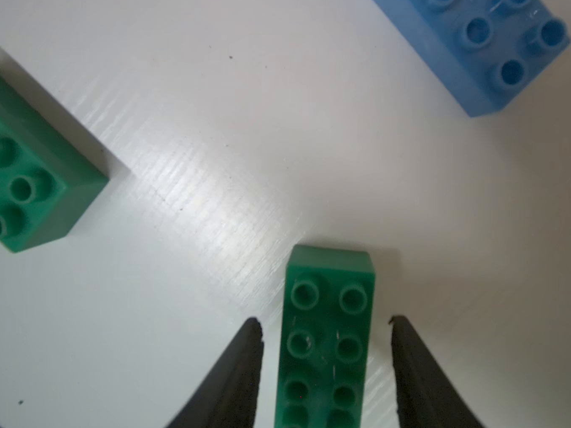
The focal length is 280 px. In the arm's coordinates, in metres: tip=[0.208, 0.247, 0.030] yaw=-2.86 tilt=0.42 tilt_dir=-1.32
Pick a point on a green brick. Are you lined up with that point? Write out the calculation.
Green brick: pixel (325, 347)
Where the gripper would land: (321, 337)
Error right in the image ≈ 0.001 m
Error up in the image ≈ -0.002 m
Image right, in the arm's axes = (cos(yaw), sin(yaw)) = (cos(-2.86), sin(-2.86)) = (-0.961, -0.278)
Image up, in the arm's axes = (-sin(yaw), cos(yaw)) = (0.278, -0.961)
Move = error right × image right + error up × image up = 0.001 × (-0.961, -0.278) + (-0.002) × (0.278, -0.961) = (-0.002, 0.002) m
New position = tip + move = (0.208, 0.247) + (-0.002, 0.002) = (0.206, 0.249) m
Length of the move = √((-0.002)² + 0.002²) = 0.003 m
Lined up (within 0.02 m)? 0.003 < 0.02, so yes
